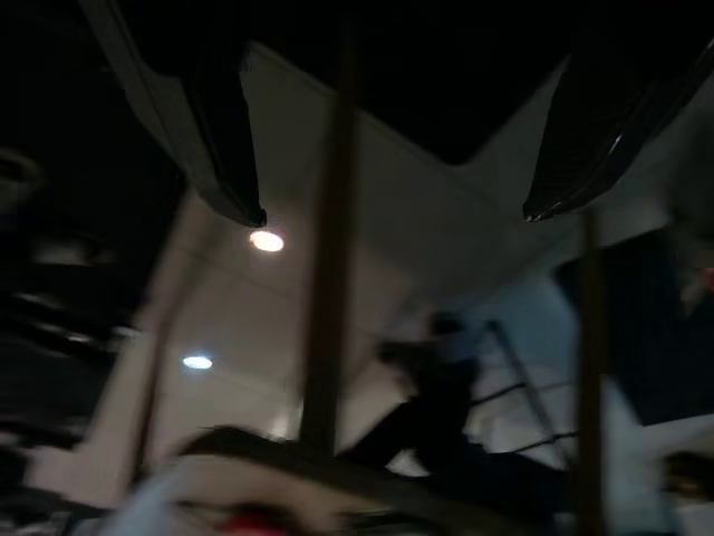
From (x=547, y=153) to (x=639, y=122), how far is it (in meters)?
0.03

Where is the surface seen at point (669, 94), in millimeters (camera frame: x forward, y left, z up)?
(69, -47, 27)

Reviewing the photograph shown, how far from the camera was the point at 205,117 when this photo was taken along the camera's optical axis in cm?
7.4

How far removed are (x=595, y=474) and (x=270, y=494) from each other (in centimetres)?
61.2

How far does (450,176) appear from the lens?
97.4cm

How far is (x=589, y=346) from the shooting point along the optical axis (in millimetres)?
813

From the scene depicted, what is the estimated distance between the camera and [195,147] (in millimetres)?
77

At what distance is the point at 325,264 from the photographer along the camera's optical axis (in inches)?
20.98

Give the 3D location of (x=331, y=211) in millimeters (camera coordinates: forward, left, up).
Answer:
(569, 36, 77)

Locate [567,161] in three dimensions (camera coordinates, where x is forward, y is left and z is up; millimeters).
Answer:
(93, -42, 23)

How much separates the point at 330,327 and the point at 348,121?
31.9cm

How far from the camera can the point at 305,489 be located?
299mm

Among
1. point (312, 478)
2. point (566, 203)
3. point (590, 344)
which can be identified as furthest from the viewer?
point (590, 344)

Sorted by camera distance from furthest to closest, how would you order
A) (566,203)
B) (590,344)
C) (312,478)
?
(590,344), (312,478), (566,203)

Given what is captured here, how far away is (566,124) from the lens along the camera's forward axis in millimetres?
89

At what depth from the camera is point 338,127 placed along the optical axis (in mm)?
645

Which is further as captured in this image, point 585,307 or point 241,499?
point 585,307

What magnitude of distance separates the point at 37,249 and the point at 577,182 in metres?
1.34

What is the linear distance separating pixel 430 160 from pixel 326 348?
0.59m

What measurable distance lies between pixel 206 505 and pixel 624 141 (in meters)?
0.36

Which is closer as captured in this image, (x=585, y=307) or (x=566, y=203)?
(x=566, y=203)

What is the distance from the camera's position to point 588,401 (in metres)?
0.77
